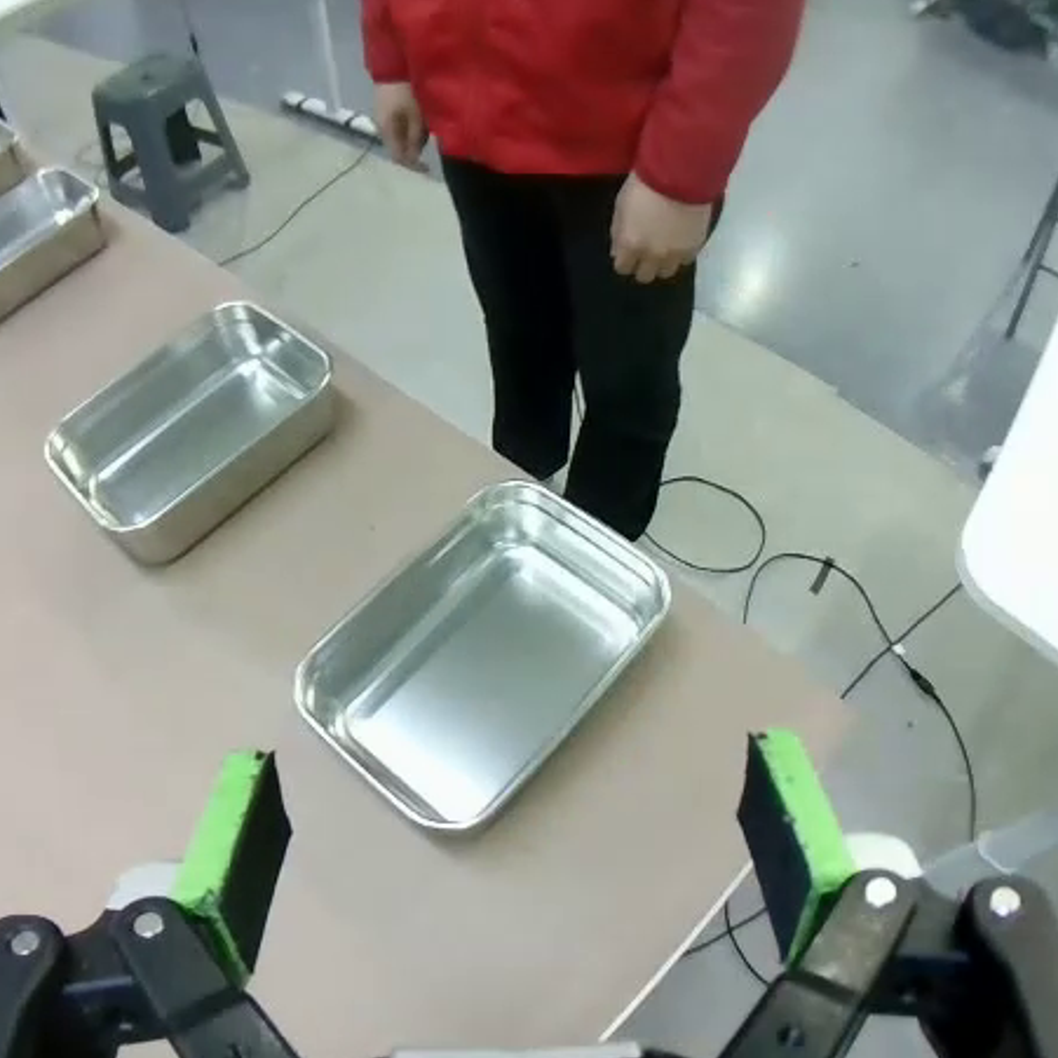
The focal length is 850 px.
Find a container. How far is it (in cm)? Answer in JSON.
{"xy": [172, 446], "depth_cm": 57.8}
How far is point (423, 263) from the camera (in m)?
2.046
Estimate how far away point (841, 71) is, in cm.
257.0
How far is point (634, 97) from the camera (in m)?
0.686
